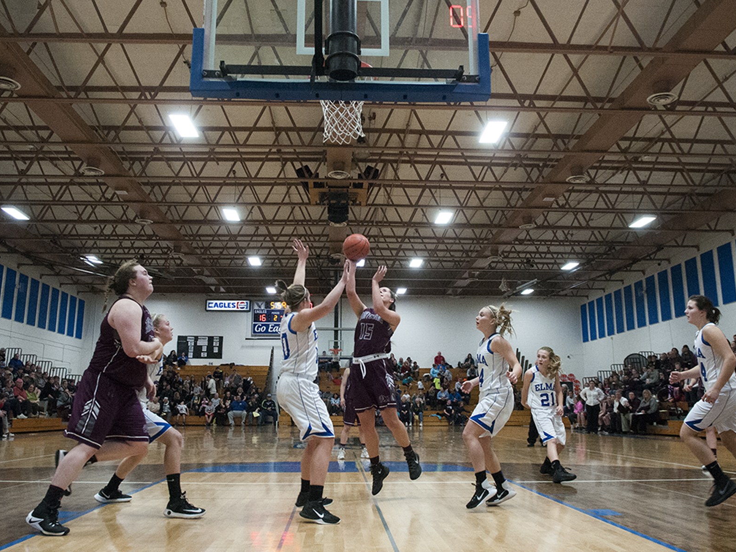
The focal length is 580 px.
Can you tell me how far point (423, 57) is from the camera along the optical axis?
8875 mm

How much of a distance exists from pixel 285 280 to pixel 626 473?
22.3 m

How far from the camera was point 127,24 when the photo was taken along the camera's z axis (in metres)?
11.2

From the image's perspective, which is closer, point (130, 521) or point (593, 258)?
point (130, 521)

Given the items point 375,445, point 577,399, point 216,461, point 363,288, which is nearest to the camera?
point 375,445

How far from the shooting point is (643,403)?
18.6 m

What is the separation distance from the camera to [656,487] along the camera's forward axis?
606cm

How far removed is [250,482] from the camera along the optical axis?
6481mm

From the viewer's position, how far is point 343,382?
30.5ft

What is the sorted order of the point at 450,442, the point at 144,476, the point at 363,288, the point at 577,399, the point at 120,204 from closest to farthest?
the point at 144,476
the point at 450,442
the point at 120,204
the point at 577,399
the point at 363,288

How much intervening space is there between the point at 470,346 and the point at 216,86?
27273 millimetres

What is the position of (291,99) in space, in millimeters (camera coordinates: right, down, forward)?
(-696, -1606, 5317)

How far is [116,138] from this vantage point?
15.5 meters

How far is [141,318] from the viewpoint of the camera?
407cm

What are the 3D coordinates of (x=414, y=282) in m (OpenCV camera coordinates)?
(2.36, 0.32, 29.61)

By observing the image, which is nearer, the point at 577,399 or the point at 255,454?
the point at 255,454

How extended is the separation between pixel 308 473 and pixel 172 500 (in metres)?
1.04

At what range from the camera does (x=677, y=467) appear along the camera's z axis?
26.7 ft

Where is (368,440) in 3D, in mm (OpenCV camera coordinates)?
(4, 1555, 5527)

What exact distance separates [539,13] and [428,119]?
5025mm

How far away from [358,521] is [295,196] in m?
16.8

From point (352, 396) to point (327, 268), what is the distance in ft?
68.8

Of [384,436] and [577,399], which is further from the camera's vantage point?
[577,399]
